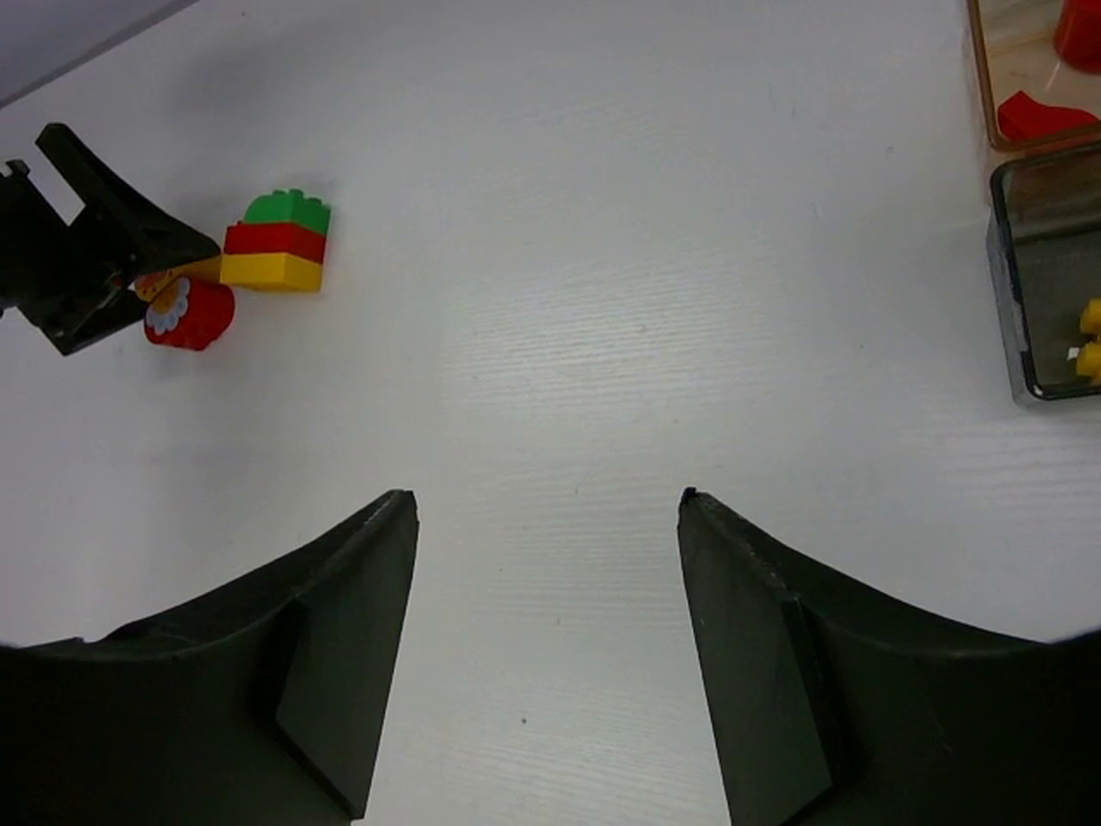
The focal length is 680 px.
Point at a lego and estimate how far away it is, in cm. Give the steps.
Position in the image: (262, 271)
Edges: (222, 272), (320, 272)
Span in the image = 320 - 222 = 98 px
Real span ≈ 6.8 cm
Depth = focal length * real span / span in the image = 680 * 6.8 / 98 = 47.2 cm
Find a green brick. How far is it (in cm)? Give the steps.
Position in the image: (277, 207)
Edges: (252, 203), (329, 215)
Span in the image = sqrt((329 - 252)^2 + (215 - 203)^2) = 78 px
Real span ≈ 5.0 cm
Depth = focal length * real span / span in the image = 680 * 5.0 / 78 = 43.6 cm
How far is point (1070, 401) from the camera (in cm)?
25.7
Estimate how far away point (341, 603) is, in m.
0.100
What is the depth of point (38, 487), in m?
0.605
